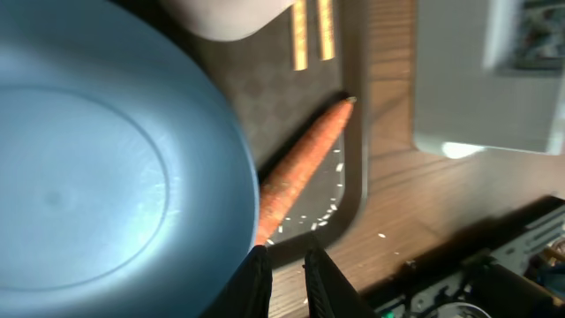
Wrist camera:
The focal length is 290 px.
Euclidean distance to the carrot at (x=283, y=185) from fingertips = 93 mm
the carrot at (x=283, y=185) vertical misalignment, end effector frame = 25 mm down
